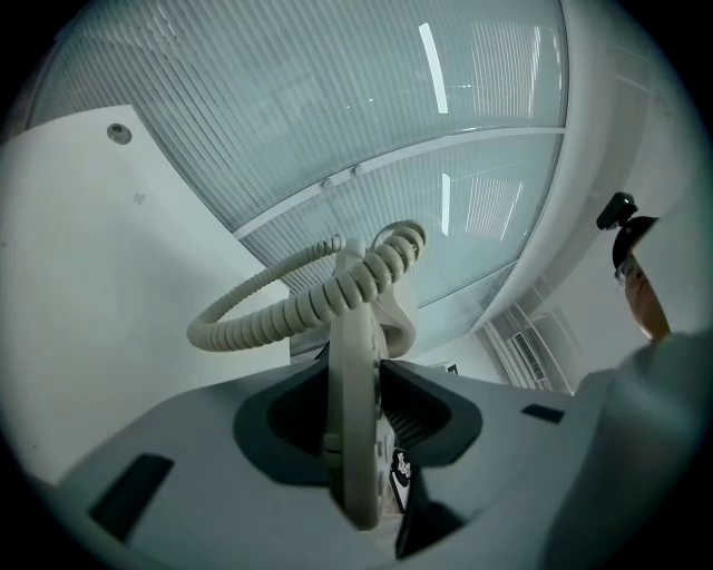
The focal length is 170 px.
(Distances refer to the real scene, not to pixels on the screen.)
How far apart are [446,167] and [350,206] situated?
0.368 meters

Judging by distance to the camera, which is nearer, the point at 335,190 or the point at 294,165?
the point at 294,165

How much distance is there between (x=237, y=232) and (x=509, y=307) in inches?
144.14

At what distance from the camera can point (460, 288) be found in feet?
3.920

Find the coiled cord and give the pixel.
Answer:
[285, 310]

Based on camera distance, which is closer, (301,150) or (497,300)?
(301,150)

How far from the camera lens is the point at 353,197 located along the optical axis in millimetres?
499

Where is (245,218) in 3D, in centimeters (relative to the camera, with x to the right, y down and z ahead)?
(-34.8, -20.1, 44.8)

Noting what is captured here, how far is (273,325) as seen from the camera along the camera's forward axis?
75mm

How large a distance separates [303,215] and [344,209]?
5.27 inches

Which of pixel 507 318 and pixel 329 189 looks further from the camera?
pixel 507 318

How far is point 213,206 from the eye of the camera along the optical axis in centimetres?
38.2

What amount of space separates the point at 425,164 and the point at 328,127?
321 mm

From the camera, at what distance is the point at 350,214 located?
1.775ft

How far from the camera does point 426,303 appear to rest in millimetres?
1215

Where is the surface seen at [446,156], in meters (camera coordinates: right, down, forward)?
(0.296, -0.426, 0.446)

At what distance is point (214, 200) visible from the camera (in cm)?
37.2

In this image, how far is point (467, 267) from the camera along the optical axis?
3.255 ft
